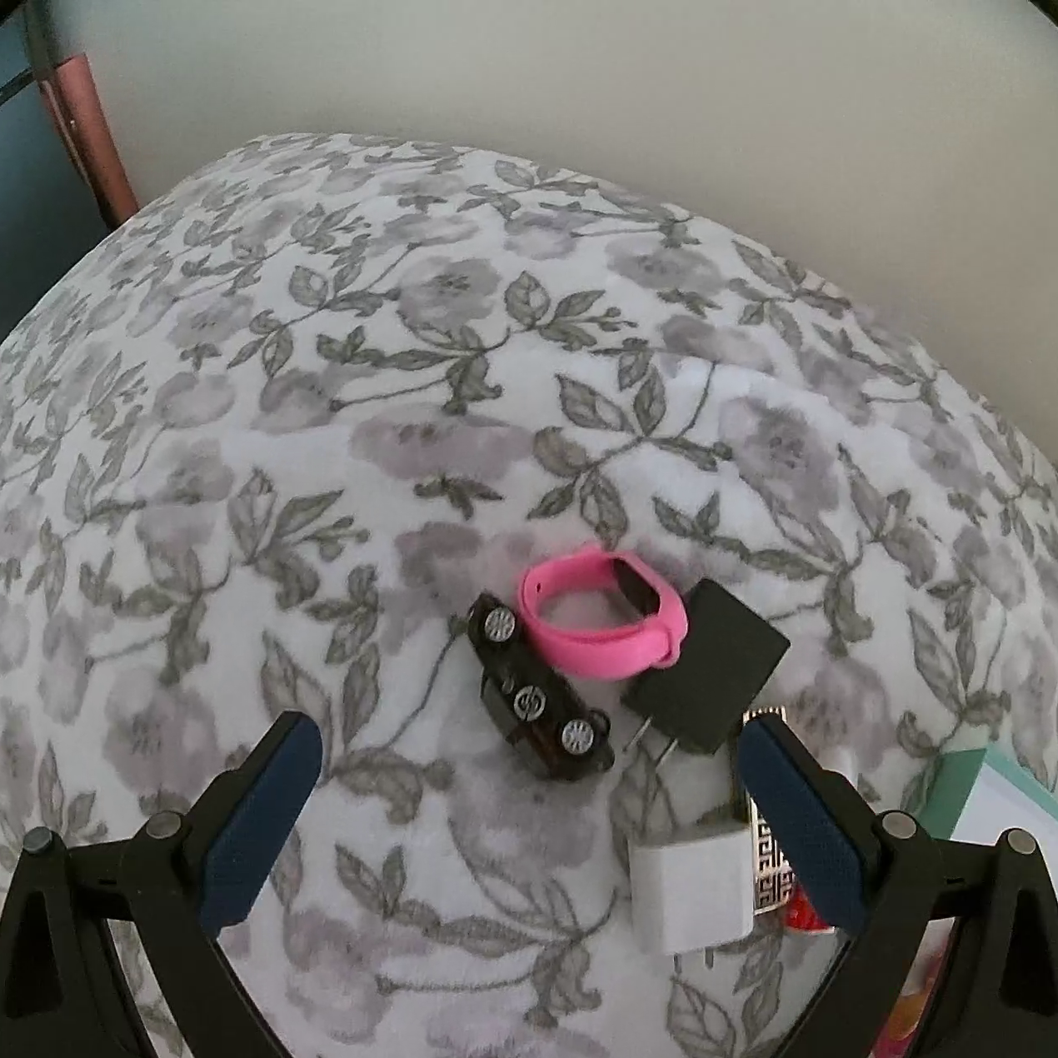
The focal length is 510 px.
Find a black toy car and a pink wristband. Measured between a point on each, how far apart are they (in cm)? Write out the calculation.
Black toy car: pixel (531, 701), depth ≈ 16.0 cm
Pink wristband: pixel (586, 652), depth ≈ 15.4 cm
Offset across the image ≈ 2.4 cm
Depth offset = 16.0 - 15.4 = 0.6 cm
Straight-line distance = sqrt(offset across the image^2 + depth offset^2) = sqrt(2.4^2 + 0.6^2) = 2.5 cm
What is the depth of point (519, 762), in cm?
18.0
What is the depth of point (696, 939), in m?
0.13
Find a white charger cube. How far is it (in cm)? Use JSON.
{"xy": [693, 881], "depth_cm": 14.0}
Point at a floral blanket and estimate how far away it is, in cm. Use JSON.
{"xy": [355, 377], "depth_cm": 24.4}
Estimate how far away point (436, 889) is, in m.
0.16
